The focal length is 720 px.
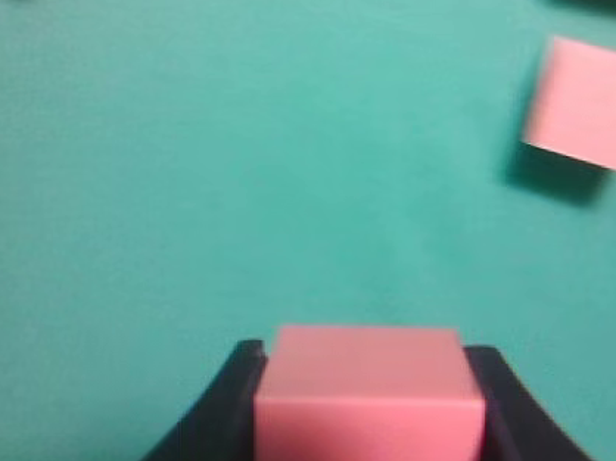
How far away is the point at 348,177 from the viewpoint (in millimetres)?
250

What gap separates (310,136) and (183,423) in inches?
6.56

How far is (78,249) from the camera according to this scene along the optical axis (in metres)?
0.281

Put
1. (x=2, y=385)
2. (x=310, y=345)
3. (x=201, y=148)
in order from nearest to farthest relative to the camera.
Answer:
(x=310, y=345)
(x=201, y=148)
(x=2, y=385)

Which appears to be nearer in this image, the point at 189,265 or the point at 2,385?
the point at 189,265

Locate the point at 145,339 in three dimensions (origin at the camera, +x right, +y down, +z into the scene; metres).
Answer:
(-0.061, 0.041, 0.284)

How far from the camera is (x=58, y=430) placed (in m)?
0.304

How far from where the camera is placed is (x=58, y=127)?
0.271 meters

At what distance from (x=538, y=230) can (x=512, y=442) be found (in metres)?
0.160

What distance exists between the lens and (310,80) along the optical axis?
0.246 metres

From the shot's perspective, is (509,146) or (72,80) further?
(72,80)

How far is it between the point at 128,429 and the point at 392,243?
0.427ft

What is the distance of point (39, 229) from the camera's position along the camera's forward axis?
0.936 ft

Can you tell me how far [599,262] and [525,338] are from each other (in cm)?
3.6

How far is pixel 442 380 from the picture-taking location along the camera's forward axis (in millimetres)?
103

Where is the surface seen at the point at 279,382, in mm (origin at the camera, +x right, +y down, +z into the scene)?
(-4, 21, 103)

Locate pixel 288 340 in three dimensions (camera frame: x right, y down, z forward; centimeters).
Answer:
(-0.3, 1.8, 11.9)

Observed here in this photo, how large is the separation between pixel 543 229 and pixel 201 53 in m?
0.132

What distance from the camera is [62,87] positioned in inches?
10.60

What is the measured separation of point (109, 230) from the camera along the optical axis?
0.901ft

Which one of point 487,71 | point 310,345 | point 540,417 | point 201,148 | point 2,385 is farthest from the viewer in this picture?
point 2,385

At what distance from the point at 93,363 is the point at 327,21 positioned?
159 mm

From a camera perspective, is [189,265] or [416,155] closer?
[416,155]
